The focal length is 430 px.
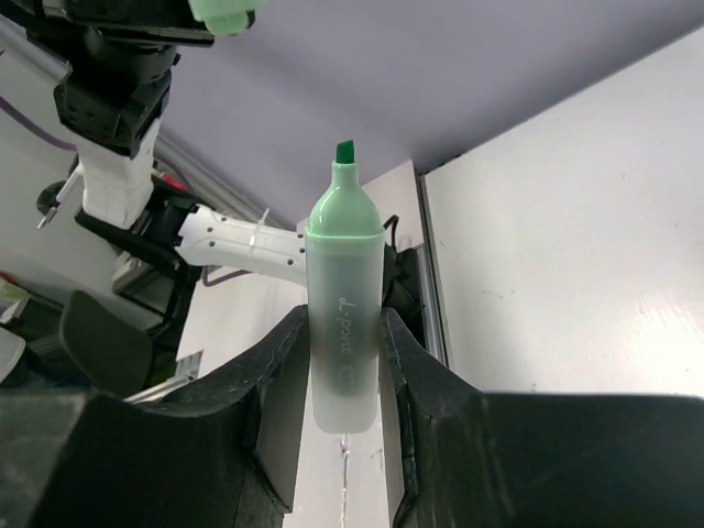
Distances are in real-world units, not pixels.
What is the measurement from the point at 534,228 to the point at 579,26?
11.44 inches

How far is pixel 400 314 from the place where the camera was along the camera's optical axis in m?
0.552

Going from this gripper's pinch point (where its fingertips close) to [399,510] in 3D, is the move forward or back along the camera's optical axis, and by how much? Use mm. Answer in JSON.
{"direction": "back", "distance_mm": 72}

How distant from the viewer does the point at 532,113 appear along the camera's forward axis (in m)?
0.673

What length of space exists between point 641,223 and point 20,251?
2.687m

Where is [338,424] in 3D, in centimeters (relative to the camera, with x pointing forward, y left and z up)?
(16.1, 0.9, -6.1)

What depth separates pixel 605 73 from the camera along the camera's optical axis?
24.54 inches

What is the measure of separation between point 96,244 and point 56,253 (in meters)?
0.207

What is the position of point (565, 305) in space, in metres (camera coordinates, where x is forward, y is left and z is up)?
(0.462, -0.220, -0.048)

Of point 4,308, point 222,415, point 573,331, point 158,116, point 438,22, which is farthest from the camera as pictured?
point 4,308

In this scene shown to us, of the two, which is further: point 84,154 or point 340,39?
point 340,39

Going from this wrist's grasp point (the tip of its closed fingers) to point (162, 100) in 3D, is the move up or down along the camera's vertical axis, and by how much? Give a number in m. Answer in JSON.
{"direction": "up", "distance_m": 0.147}

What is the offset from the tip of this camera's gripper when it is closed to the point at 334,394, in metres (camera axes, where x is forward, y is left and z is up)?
(0.004, 0.004, -0.028)

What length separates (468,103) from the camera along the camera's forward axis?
2.181ft

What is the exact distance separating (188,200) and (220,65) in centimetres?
22.4

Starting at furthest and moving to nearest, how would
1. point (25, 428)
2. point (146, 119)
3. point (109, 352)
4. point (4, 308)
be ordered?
point (4, 308)
point (109, 352)
point (146, 119)
point (25, 428)

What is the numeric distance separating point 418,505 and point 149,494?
0.125 ft

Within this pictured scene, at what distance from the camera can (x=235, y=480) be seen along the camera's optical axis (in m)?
0.062

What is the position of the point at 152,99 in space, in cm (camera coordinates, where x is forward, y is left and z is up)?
(32.0, 15.7, 12.1)

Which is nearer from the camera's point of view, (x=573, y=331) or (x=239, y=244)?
(x=573, y=331)

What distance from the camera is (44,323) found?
92.66 inches

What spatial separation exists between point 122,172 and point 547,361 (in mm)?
453

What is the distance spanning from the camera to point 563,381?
42.5 cm

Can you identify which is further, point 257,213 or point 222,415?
point 257,213

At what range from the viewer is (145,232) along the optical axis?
19.96 inches

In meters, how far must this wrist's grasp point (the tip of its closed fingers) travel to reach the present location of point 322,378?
0.024

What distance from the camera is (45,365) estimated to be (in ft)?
6.711
